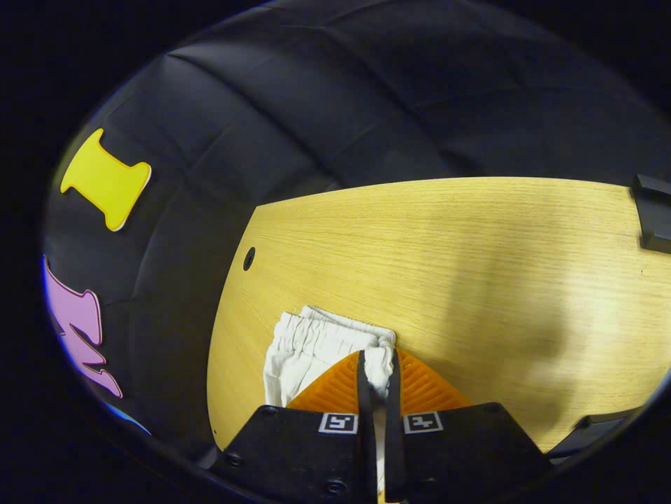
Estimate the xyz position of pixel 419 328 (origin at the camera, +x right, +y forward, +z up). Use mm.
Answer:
(56, 136, -59)

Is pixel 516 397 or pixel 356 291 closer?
pixel 516 397

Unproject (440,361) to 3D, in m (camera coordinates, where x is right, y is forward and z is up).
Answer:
(0.064, 0.114, -0.079)

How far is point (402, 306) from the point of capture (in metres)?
0.154

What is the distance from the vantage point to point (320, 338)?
17.3 cm

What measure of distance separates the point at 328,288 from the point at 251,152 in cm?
50.0

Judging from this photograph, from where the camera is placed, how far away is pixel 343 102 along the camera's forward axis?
39.1 cm

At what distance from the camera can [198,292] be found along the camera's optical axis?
50.0 centimetres

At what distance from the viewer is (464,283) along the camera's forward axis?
4.97 inches

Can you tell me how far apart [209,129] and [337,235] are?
494 mm

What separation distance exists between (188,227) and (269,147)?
0.310m

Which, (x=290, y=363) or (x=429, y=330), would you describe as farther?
(x=290, y=363)

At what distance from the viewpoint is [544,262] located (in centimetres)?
8.9

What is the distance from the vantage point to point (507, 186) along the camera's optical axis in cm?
12.5

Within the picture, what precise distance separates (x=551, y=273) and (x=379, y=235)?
149 mm

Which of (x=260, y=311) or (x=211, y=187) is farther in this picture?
(x=211, y=187)

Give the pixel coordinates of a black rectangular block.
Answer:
(667,218)

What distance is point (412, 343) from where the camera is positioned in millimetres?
135
